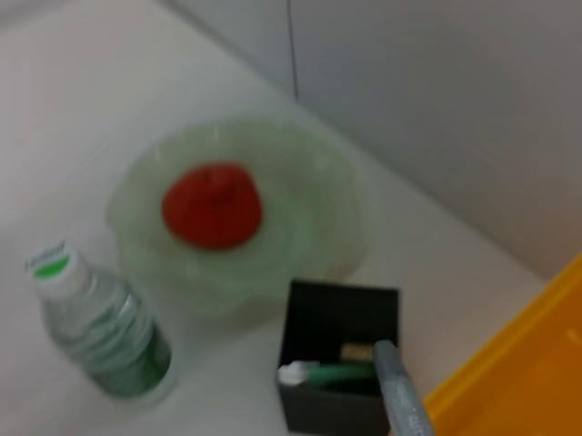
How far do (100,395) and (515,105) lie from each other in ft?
1.23

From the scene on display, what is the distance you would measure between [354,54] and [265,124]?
4.19 inches

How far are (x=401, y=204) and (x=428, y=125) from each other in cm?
8.7

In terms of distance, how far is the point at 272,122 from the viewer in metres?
0.54

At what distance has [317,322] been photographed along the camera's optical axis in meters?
0.38

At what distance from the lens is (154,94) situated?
63.3cm

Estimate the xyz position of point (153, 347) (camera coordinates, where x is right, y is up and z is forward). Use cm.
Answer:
(-9.9, -8.8, 38.0)

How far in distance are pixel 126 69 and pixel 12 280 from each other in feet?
0.96

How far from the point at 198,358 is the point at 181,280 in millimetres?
76

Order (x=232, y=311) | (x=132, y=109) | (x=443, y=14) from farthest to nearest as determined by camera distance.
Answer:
(x=132, y=109) > (x=232, y=311) > (x=443, y=14)

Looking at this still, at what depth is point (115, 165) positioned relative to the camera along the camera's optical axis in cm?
57.1

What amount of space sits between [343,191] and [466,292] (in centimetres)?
14.1

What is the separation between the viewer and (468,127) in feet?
1.42

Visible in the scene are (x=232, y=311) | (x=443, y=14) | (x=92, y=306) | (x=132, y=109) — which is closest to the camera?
(x=92, y=306)

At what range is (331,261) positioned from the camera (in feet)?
1.60

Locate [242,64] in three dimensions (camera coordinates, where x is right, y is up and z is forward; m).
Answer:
(-0.065, 0.185, 0.658)

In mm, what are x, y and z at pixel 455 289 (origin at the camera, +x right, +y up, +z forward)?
(135, -60, 471)

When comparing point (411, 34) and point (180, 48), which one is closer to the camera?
point (411, 34)

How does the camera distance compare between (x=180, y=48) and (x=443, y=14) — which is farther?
(x=180, y=48)

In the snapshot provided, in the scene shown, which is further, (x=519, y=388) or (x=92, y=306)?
(x=519, y=388)

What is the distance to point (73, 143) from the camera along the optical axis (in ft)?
1.94

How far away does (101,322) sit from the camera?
1.086 feet

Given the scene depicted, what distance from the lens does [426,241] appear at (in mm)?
501
